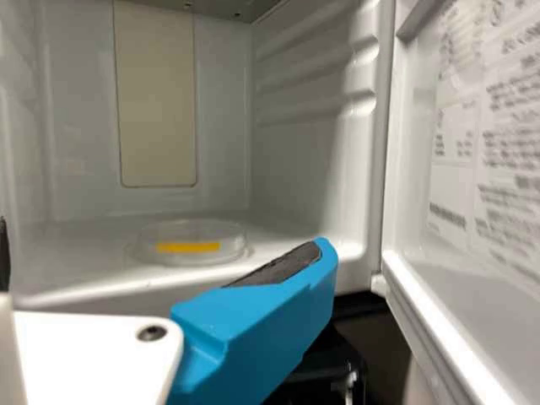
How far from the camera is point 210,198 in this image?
523mm

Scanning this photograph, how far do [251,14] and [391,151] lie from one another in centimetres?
29.3

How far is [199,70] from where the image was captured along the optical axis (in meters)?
0.501

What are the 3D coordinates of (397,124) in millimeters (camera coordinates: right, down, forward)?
(101, -61, 301)

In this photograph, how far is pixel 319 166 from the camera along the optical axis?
0.379 metres

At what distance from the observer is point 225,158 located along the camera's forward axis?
52.4 centimetres

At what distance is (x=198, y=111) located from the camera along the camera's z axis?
50.7cm

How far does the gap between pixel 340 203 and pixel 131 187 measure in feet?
0.917

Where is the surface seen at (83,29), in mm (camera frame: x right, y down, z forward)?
(-213, -198, 439)

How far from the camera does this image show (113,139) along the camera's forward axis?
1.523ft

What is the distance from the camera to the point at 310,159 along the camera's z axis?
395 mm

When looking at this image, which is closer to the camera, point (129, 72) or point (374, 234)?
point (374, 234)

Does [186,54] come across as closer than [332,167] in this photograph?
No

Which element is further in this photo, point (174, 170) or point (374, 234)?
point (174, 170)

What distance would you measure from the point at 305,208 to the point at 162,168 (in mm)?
207

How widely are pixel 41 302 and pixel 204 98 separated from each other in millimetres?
348

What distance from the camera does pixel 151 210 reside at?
0.495 m
